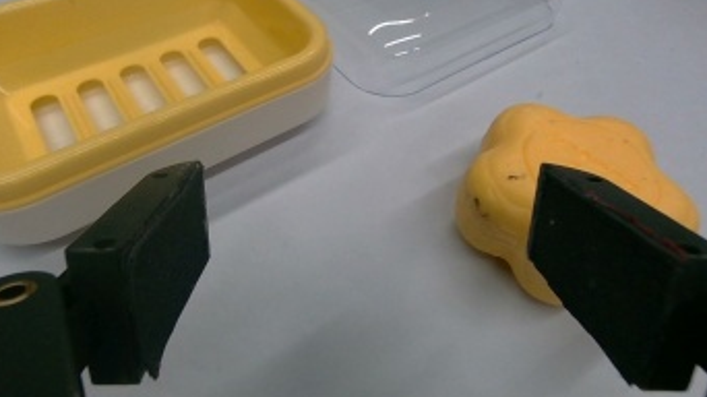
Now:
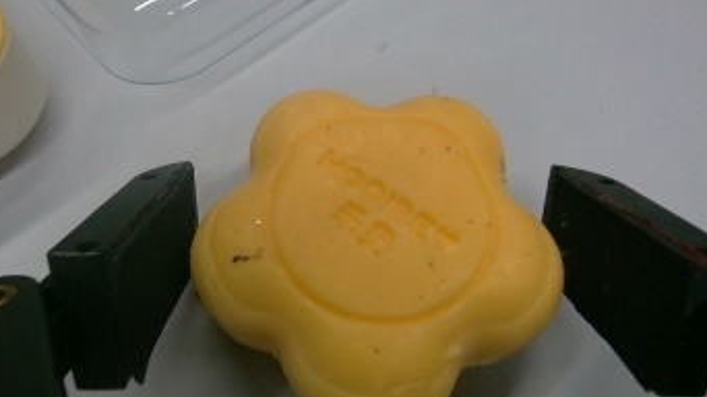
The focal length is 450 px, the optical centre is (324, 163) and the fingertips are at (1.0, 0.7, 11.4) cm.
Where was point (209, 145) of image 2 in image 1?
[429, 137]
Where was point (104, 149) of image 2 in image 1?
[358, 130]
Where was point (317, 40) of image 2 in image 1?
[494, 85]
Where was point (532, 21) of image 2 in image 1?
[647, 91]
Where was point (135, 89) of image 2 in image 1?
[371, 97]
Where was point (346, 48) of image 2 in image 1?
[514, 93]
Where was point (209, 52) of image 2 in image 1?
[424, 81]
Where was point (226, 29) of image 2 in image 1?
[435, 68]
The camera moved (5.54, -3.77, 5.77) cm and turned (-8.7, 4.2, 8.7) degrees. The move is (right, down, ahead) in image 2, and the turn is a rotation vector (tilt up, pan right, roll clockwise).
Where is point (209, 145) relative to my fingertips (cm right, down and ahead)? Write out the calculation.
Match in image 1: (429, 137)
Lens distortion: small
Without the rotation = (429, 137) rotated by (8.7, -4.2, -8.7) degrees = (386, 55)
Parallax in x = 386 - 209 = 177 px
Pixels from centre = 386 - 324 = 62 px
Depth = (focal length * move right - pixels from centre * move ahead) / parallax = (450 * 5.54 - 62 * 5.77) / 177 = (2493 - 357.74) / 177 = 2135.26 / 177 = 12.1 cm
Right of the camera = (x - centre x) * depth / focal length = (209 - 324) * 12.1 / 450 = -3.1 cm
Down from the camera = (y - centre y) * depth / focal length = (145 - 163) * 12.1 / 450 = -0.5 cm
From the fingertips = (right, down, depth) - fingertips = (-3.1, -0.5, 12.1) - (1.0, 0.7, 11.4) = (-4.1, -1.2, 0.7) cm
Between the fingers? maybe
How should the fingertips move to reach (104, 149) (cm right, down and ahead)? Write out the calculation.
Match in image 1: (358, 130)
Lens distortion: small
Without the rotation = (358, 130) rotated by (8.7, -4.2, -8.7) degrees = (315, 58)
Parallax in x = 315 - 104 = 211 px
Pixels from centre = 315 - 324 = -9 px
Depth = (focal length * move right - pixels from centre * move ahead) / parallax = (450 * 5.54 - (-9) * 5.77) / 211 = (2493 - (-51.93)) / 211 = 2544.93 / 211 = 12.1 cm
Right of the camera = (x - centre x) * depth / focal length = (104 - 324) * 12.1 / 450 = -5.9 cm
Down from the camera = (y - centre y) * depth / focal length = (149 - 163) * 12.1 / 450 = -0.4 cm
From the fingertips = (right, down, depth) - fingertips = (-5.9, -0.4, 12.1) - (1.0, 0.7, 11.4) = (-6.9, -1.1, 0.7) cm
Between the fingers? no
